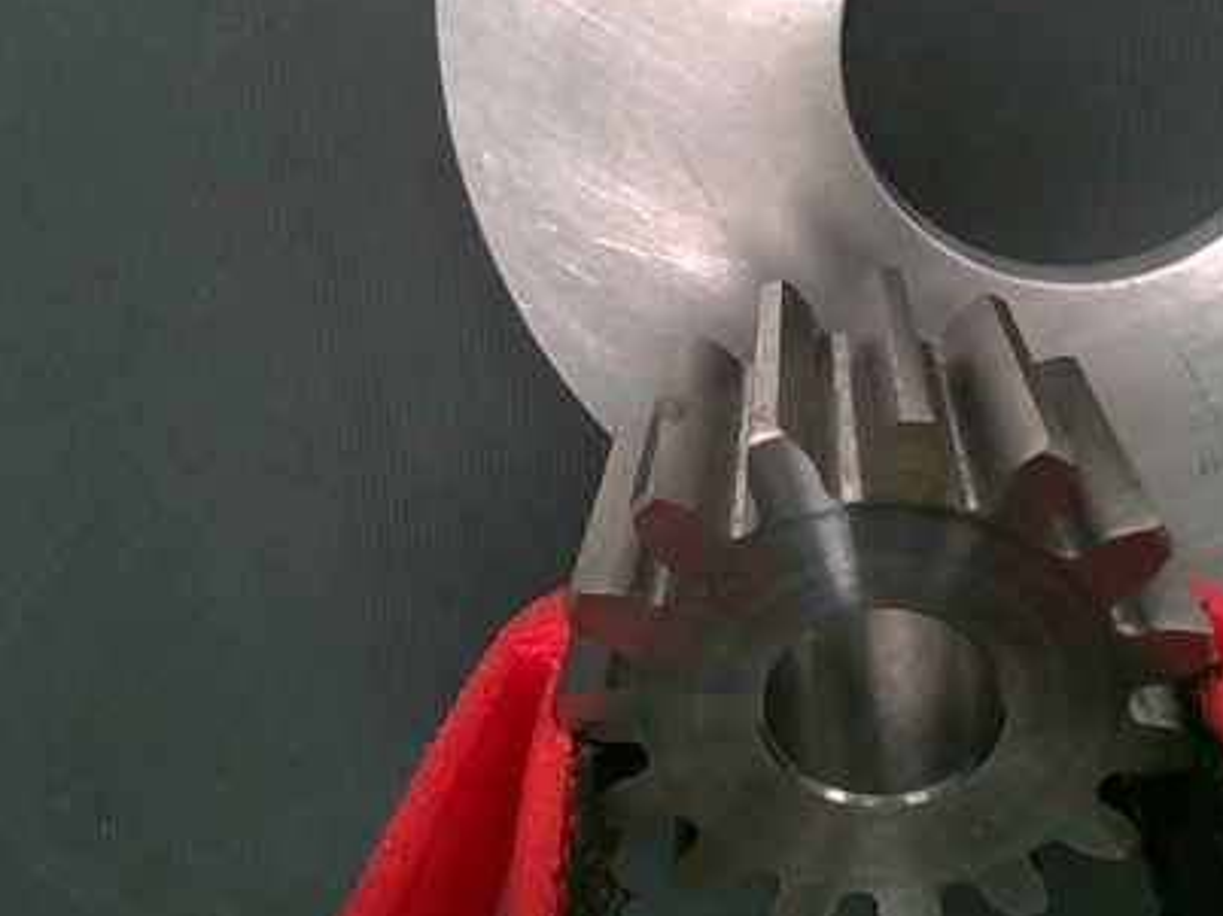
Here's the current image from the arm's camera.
Prompt: How wide do my fingers need to spread to hold the gear @ (883, 610) (m)? Leave out the unit.
Response: 0.037

Prompt: what depth is the gear @ (883, 610) at
Give it in m. Leave out the unit.
Response: 0.077

